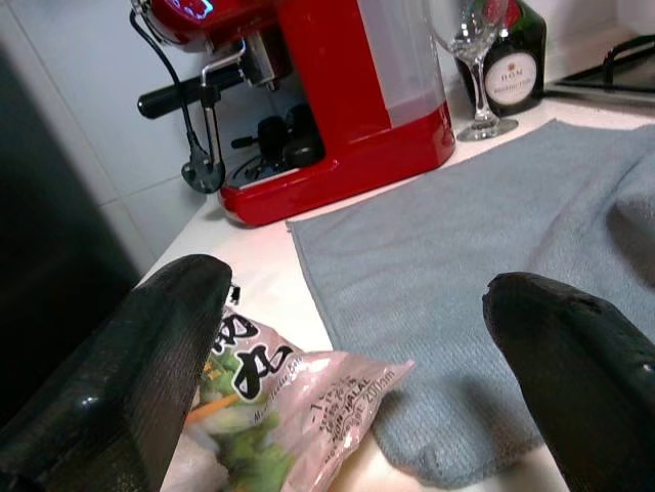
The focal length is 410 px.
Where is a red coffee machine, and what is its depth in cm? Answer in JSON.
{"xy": [372, 127], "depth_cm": 38.7}
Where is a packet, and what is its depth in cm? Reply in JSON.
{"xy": [282, 412], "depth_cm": 15.3}
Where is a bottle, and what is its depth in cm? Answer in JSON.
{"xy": [515, 56], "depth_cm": 44.7}
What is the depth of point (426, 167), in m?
0.402
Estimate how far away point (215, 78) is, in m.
0.439
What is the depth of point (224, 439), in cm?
15.1
